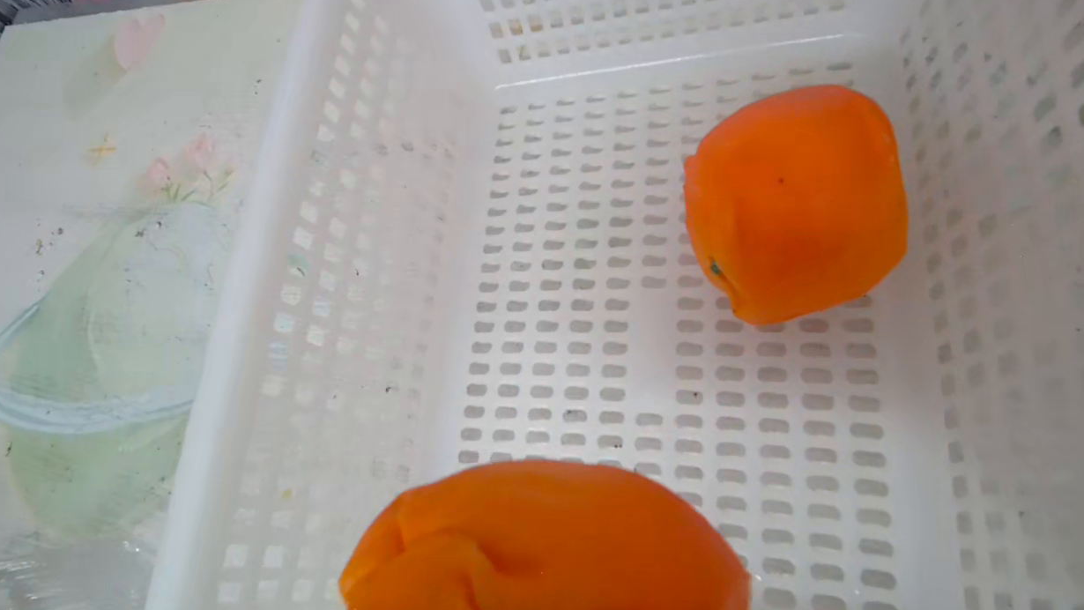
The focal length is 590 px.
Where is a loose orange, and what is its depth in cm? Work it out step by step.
Position in the image: (793, 204)
Endpoints: (765, 99), (830, 307)
Size in the image = √((830 - 765)² + (307 - 99)²) = 218 px
True size ≈ 7.1 cm
Depth = focal length × true size / size in the image = 590 × 7.1 / 218 = 19.2 cm
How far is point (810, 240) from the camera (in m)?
0.192
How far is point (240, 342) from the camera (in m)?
0.194
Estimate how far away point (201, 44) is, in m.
0.437
